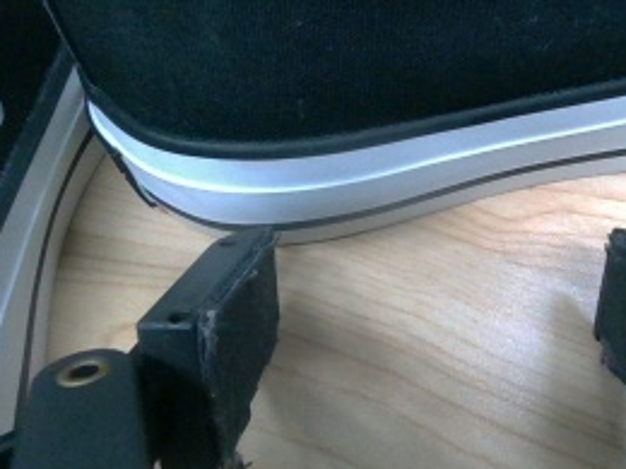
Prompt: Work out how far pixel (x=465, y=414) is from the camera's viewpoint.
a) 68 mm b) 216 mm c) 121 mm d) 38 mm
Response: c

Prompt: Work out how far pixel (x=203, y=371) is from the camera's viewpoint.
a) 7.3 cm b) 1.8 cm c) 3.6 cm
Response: a

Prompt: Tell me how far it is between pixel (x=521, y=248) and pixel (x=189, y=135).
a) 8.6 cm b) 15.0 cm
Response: a

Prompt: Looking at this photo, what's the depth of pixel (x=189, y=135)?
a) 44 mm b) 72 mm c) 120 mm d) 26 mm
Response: c

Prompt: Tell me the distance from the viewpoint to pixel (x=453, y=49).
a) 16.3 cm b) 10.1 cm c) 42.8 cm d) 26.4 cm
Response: b

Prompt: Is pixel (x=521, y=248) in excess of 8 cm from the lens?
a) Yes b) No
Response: a

